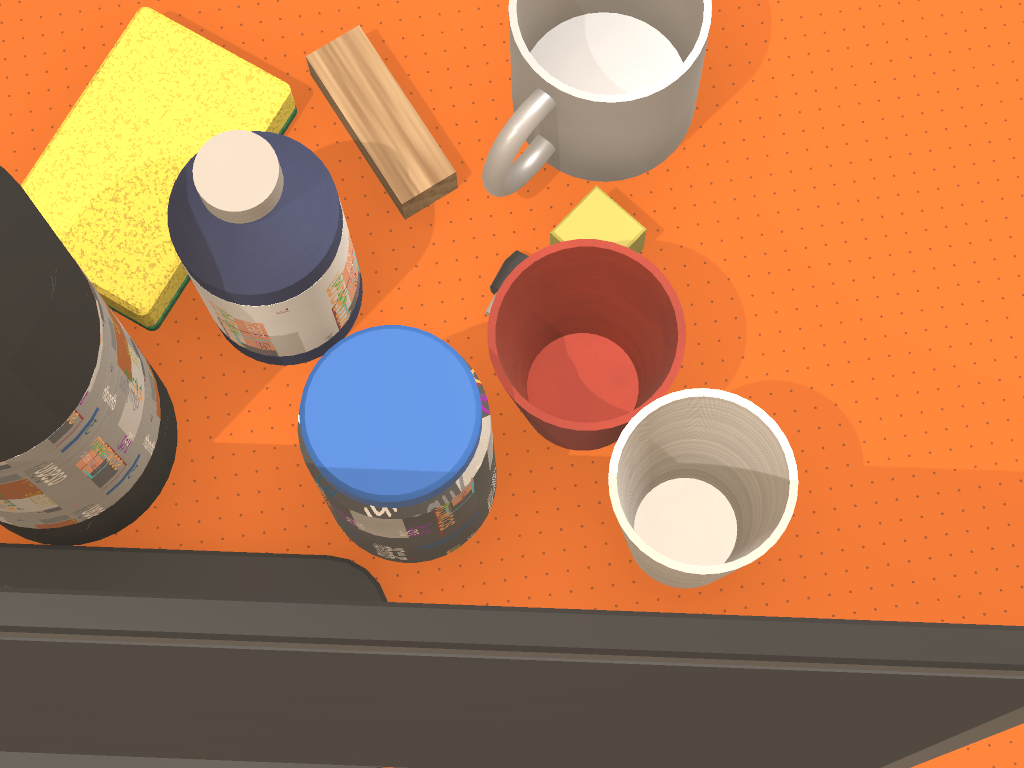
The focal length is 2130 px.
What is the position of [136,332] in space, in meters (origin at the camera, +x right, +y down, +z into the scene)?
(-0.155, -0.021, 0.877)

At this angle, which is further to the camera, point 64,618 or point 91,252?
point 91,252

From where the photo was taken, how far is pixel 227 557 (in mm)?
843

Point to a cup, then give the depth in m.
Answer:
(701, 485), 0.854 m

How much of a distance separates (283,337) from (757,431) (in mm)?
191

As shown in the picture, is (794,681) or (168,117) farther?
(168,117)

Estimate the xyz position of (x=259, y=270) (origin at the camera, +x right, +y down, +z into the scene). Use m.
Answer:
(-0.091, -0.041, 0.765)

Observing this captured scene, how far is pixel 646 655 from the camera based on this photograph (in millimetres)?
378

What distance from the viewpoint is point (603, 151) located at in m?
0.854

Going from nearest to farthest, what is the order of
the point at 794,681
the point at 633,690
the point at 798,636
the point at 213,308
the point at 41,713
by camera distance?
the point at 798,636 < the point at 794,681 < the point at 633,690 < the point at 41,713 < the point at 213,308

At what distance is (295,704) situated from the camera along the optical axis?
0.493m

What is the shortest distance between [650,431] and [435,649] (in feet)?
1.334

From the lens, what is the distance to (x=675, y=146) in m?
0.887

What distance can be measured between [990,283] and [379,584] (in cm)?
27.9

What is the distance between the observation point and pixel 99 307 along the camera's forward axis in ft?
2.372

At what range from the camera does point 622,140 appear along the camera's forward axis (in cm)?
84.3

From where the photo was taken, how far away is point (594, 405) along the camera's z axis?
33.94 inches

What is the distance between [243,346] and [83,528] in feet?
0.317

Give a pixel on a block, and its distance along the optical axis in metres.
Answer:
(382,122), 0.876 metres
